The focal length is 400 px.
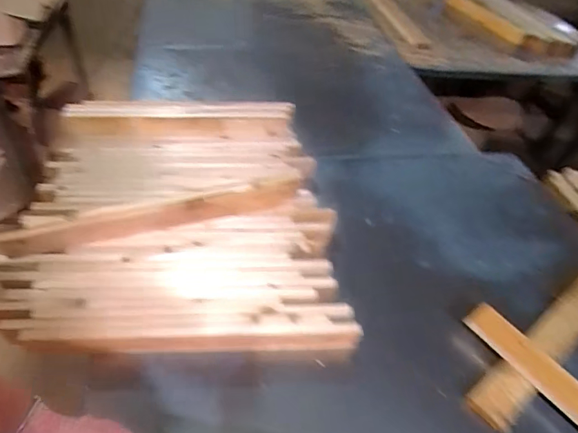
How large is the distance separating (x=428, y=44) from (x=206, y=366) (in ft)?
4.79

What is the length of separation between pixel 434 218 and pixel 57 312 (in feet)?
2.47

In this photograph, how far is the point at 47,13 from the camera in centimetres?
153.9

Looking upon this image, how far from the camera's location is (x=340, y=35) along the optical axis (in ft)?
5.06

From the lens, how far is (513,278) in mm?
799

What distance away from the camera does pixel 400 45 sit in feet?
4.83

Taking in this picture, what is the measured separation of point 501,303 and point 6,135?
1.56 m

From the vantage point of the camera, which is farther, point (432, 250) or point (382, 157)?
point (382, 157)

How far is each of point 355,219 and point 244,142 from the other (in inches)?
12.11

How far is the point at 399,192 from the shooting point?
3.087 feet

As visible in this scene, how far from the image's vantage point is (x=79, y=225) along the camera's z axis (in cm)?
63.9

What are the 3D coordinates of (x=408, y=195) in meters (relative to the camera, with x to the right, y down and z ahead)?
(0.263, -0.047, 0.934)

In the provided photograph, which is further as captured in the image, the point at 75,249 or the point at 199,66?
the point at 199,66

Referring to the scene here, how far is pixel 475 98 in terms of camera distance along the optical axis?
2.01m

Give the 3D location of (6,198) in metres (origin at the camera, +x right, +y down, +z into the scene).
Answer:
(-1.010, -0.066, 1.308)

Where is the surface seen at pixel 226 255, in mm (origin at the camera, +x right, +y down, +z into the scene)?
(-112, 69, 686)

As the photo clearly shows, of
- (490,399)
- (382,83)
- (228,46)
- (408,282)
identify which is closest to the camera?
(490,399)

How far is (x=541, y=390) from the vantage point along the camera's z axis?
64.0 cm

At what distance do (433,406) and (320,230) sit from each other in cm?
34.1

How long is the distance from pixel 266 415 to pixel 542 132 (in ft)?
8.25

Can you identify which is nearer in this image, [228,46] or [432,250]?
[432,250]

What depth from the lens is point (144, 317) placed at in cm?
58.5

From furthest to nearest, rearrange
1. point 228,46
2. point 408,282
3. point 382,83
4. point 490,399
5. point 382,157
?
point 228,46, point 382,83, point 382,157, point 408,282, point 490,399
